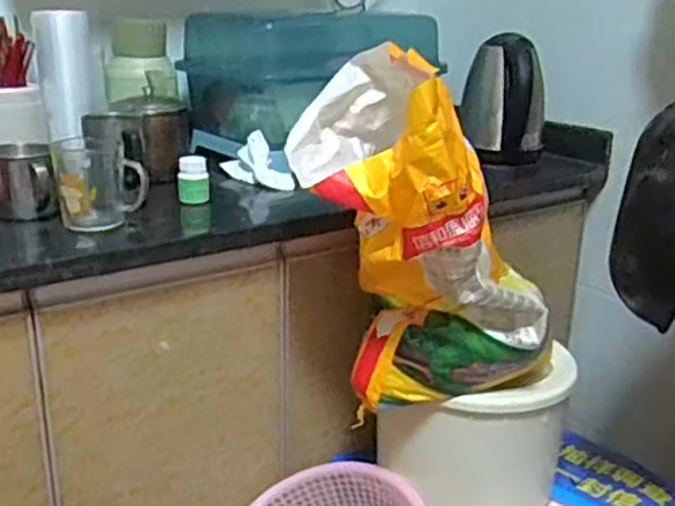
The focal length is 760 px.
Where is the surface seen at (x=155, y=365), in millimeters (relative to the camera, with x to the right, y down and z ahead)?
(-240, 149, 1011)

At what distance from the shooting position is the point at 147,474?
41.74 inches

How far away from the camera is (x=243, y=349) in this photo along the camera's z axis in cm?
107.8

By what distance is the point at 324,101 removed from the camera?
980 mm

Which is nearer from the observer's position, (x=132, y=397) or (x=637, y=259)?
(x=637, y=259)

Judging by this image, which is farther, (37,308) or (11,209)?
(11,209)

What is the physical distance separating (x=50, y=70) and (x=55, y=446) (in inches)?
22.55

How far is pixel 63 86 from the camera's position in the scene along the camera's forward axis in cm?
118.9

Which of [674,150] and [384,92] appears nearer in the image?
[674,150]

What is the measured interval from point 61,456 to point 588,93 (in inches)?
46.69

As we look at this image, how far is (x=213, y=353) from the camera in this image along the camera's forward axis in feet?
3.45

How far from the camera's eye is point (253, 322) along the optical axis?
3.560 feet

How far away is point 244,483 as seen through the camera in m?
1.17

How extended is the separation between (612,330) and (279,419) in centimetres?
75.0

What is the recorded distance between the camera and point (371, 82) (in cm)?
100.2

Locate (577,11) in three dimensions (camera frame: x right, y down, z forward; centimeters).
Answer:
(47.6, -48.0, 149.9)

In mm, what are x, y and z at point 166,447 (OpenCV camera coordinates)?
(-238, 271, 1062)

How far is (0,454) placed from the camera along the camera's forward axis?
0.92m

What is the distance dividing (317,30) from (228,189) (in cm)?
48.0

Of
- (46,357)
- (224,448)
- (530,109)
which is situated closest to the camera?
(46,357)

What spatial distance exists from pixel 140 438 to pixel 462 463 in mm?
455

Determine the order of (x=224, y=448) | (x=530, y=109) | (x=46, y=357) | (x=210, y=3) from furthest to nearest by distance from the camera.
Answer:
1. (x=210, y=3)
2. (x=530, y=109)
3. (x=224, y=448)
4. (x=46, y=357)

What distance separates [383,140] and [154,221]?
0.39 meters
